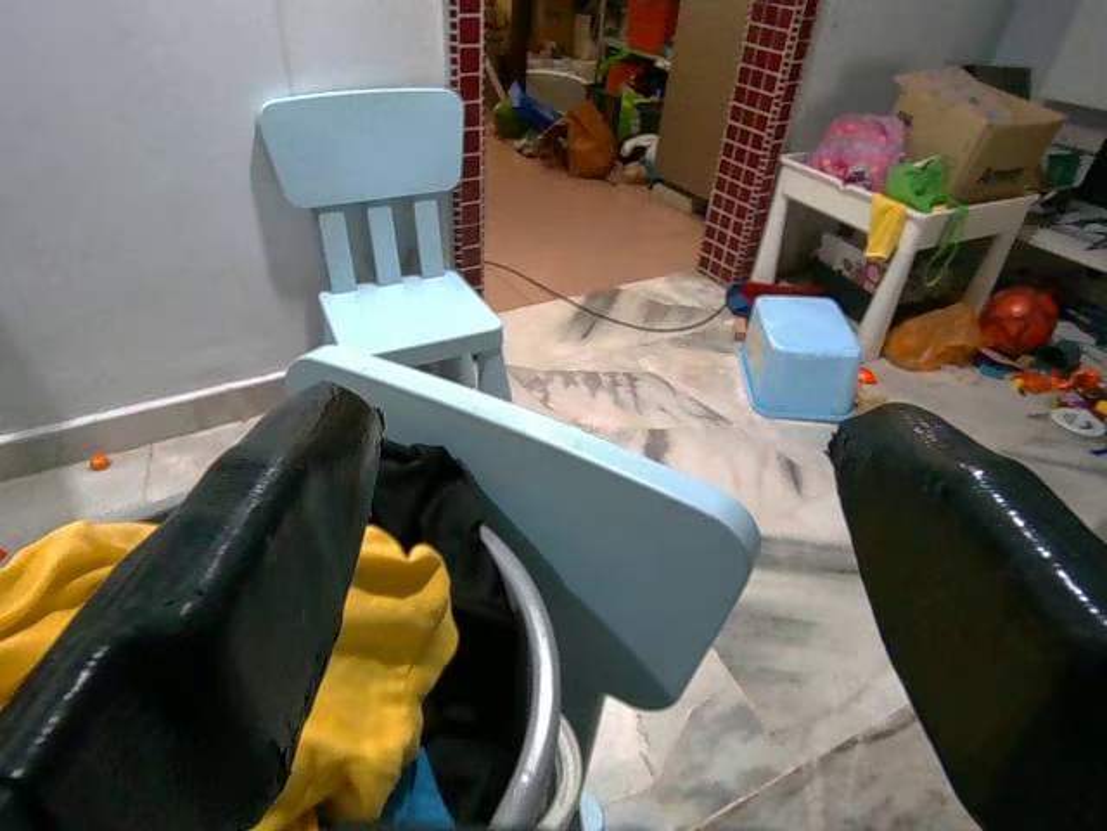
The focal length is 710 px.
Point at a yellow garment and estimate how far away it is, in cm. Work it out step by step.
Pixel: (889, 215)
Edge pixels: (882, 262), (890, 197)
Span in pixels = sqrt((890 - 882)^2 + (262 - 197)^2) = 65 px
True span: about 14.6 cm
Depth = focal length * true span / span in pixels = 710 * 14.6 / 65 = 159.5 cm
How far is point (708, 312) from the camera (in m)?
1.915
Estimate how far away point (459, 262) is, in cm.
150.5
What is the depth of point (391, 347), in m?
1.196
